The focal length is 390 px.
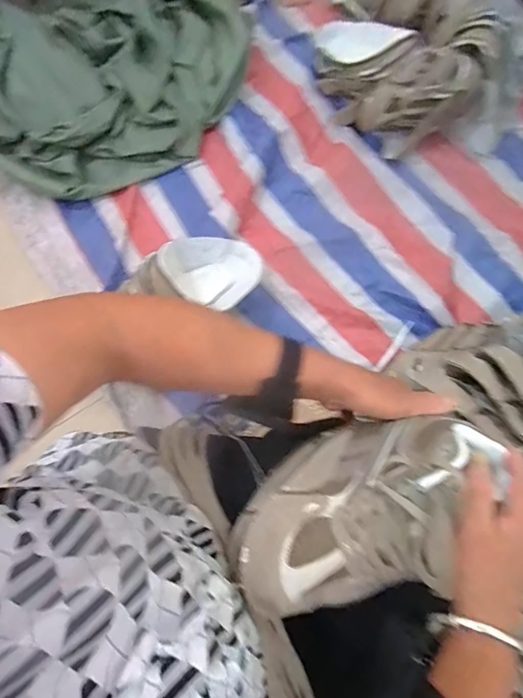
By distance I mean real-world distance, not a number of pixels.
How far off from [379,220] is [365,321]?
0.812ft

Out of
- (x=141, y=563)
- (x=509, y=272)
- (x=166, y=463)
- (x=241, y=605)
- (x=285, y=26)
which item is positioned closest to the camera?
(x=141, y=563)

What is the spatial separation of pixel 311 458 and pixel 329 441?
2.3cm

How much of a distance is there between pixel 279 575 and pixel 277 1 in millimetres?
1247

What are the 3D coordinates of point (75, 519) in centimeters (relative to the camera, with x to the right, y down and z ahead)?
(-11.3, 10.3, 23.7)

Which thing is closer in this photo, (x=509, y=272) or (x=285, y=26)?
(x=509, y=272)

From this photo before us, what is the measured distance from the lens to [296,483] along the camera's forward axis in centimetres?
33.7

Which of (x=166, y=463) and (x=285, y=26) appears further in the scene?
(x=285, y=26)

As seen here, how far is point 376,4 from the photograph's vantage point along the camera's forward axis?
910 mm

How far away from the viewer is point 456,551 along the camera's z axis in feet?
0.92

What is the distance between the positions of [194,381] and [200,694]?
0.625 ft

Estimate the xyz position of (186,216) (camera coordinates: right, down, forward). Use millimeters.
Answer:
(-166, -294, 869)

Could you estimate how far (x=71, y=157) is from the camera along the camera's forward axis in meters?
0.86

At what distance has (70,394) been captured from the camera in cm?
26.4

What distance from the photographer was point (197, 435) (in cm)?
41.7

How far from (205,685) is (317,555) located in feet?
0.38

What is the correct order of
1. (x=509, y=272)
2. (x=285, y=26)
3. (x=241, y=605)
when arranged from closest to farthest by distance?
(x=241, y=605) → (x=509, y=272) → (x=285, y=26)

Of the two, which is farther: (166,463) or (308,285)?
(308,285)

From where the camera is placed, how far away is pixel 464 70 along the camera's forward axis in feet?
2.55

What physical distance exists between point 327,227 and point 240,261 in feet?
0.74

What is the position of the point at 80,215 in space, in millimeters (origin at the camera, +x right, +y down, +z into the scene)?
(-407, -300, 878)

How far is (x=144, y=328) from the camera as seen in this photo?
28.4cm

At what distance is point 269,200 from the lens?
88.3 centimetres
